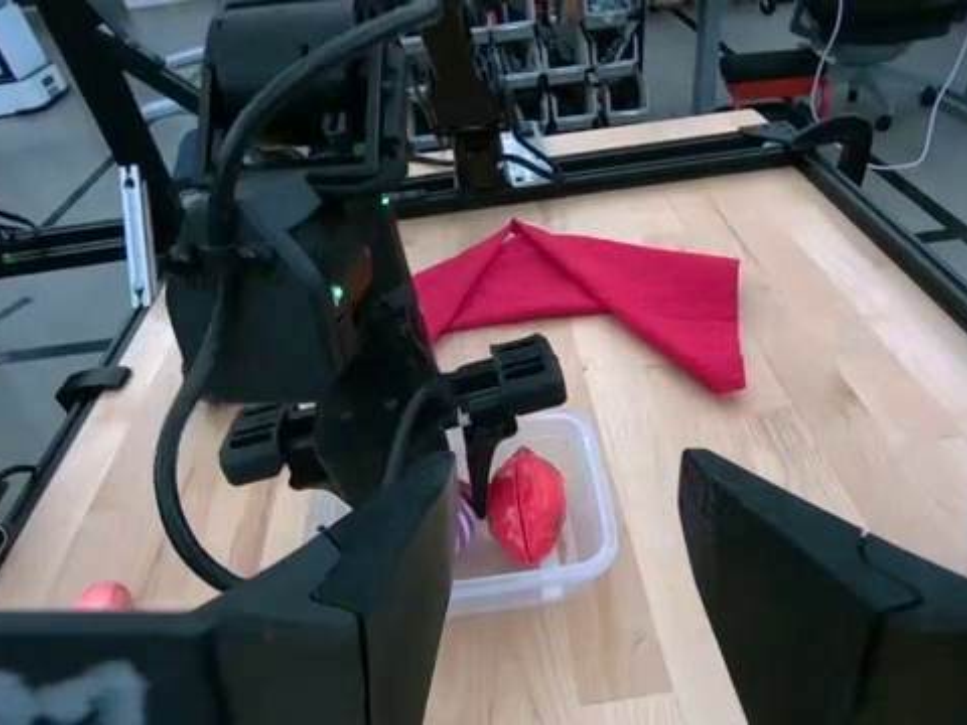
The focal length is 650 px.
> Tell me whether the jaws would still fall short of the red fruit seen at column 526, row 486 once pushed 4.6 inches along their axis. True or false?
true
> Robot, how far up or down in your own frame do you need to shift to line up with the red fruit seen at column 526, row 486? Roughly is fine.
6 inches down
